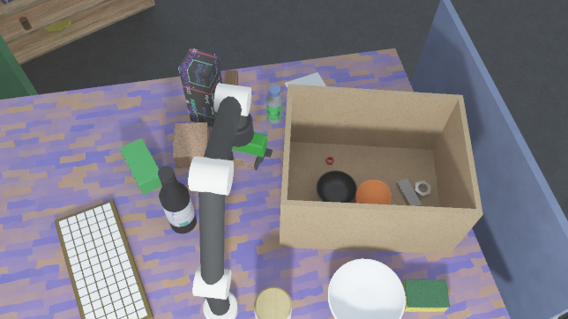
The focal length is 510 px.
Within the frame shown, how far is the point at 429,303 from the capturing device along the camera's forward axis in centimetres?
106.4

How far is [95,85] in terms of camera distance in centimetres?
249.8

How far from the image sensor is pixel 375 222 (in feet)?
3.370

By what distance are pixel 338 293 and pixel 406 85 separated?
642 mm

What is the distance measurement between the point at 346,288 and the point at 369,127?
0.393 meters

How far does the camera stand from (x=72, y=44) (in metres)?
2.627

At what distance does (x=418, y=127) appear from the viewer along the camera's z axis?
1.225 meters

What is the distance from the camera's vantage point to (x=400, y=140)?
1.280 meters

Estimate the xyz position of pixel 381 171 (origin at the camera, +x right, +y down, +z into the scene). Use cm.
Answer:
(24.8, 3.0, 127.1)

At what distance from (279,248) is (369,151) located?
352 millimetres

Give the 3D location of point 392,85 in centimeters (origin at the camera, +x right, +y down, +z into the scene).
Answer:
(31.1, -21.2, 142.2)

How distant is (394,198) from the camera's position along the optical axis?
1.231 meters

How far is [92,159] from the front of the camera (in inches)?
50.24

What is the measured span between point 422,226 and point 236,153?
0.505 m

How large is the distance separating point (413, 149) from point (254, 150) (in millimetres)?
481

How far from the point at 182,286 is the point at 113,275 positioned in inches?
5.75

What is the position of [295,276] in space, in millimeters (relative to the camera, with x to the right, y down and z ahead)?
(26, 261, 1131)

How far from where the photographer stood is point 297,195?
48.51 inches
